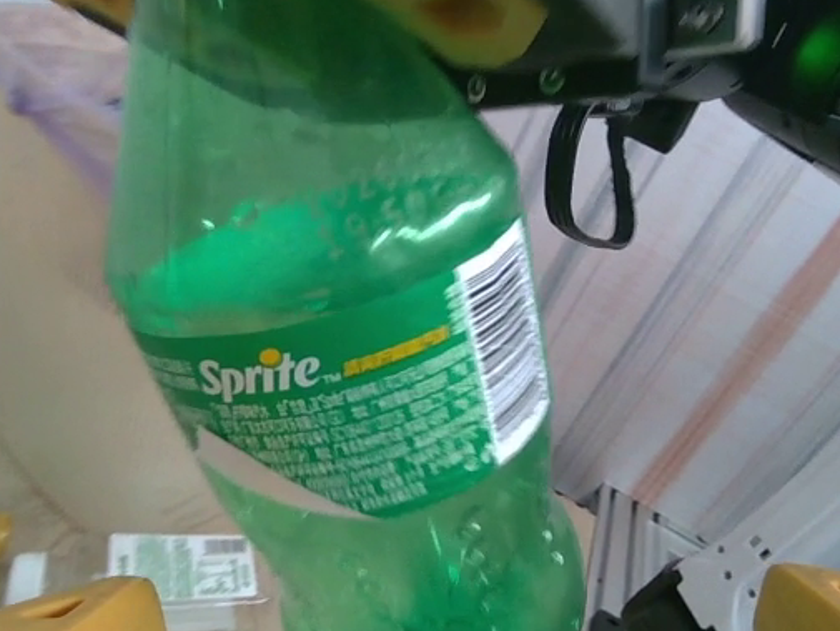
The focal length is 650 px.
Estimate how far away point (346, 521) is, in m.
0.09
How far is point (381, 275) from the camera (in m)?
0.07
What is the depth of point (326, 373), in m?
0.08
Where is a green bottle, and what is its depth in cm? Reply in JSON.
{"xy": [318, 277], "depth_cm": 7.3}
